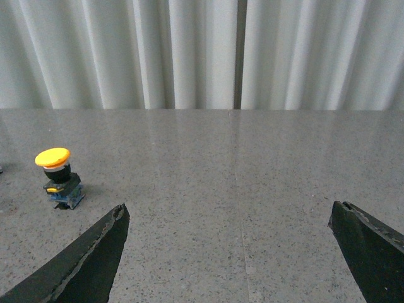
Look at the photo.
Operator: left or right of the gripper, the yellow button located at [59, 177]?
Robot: Left
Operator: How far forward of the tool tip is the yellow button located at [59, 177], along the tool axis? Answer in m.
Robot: 0.180 m
